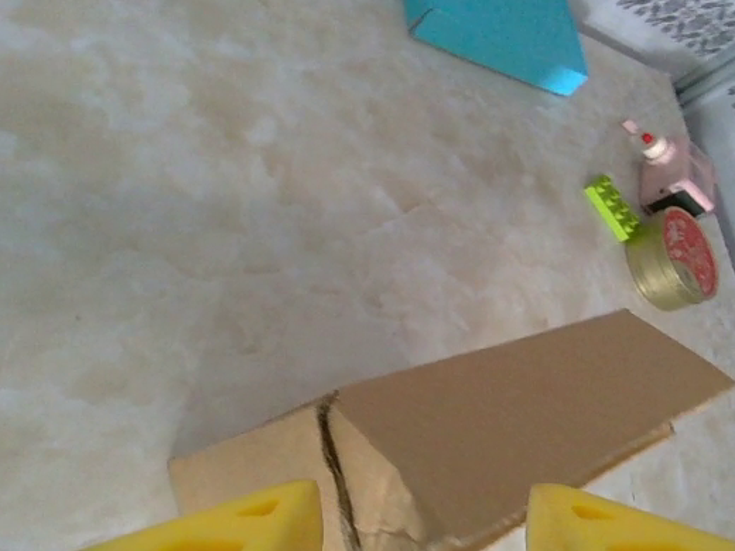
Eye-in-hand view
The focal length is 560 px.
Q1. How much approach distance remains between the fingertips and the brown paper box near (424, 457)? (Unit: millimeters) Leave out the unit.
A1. 31

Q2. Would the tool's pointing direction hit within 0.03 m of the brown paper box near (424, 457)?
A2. Yes

